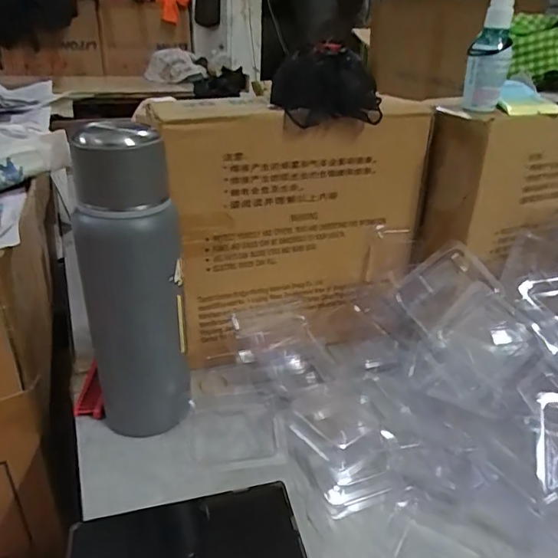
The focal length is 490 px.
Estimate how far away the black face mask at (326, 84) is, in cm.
46.0
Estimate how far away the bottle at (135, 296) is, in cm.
42.1
